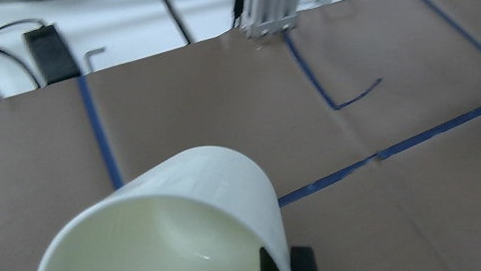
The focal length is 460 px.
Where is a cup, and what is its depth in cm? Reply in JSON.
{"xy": [170, 244], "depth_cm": 20.9}
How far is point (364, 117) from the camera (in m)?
0.503
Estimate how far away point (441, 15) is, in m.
0.619
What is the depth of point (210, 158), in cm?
19.0
